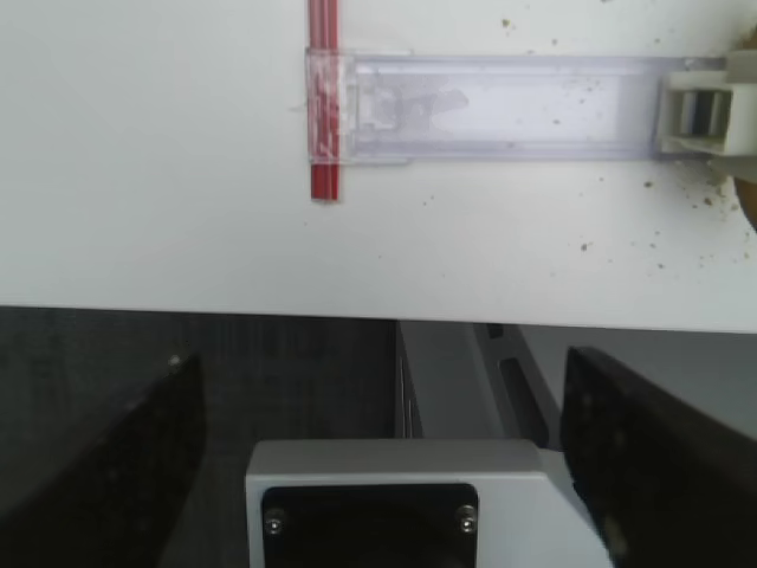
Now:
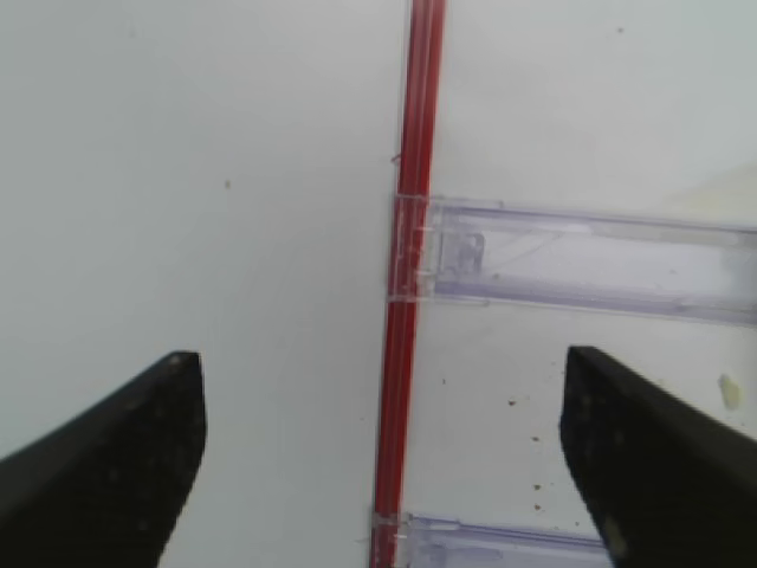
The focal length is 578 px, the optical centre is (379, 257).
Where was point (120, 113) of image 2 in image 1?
out of view
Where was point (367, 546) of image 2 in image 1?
[304, 117]
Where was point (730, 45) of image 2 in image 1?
out of view
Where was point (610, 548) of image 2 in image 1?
on the gripper
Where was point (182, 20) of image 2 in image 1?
out of view
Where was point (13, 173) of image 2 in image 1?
out of view
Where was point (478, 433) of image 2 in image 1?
out of view
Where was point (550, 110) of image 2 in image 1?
out of view
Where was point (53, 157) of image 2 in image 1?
out of view
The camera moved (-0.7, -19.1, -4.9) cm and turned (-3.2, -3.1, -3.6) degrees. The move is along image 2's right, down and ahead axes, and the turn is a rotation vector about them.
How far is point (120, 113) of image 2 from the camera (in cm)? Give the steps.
In image 1: out of view, so can't triangulate
Estimated depth ≈ 20.2 cm
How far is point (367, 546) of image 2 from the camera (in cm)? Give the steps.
In image 1: (304, 117)
Lens distortion: small
With the camera's turn undone = (304, 117) rotated by (3.2, 3.1, 3.6) degrees = (345, 80)
Parallax in y = 80 − 546 = -466 px
Pixels from centre = 80 − 257 = -177 px
Depth = (focal length × move down − pixels from centre × move ahead) / parallax = (578 × (-19.1) − (-177) × (-4.9)) / (-466) = (-11039.8 − 867.3) / (-466) = -11907.1 / (-466) = 25.6 cm
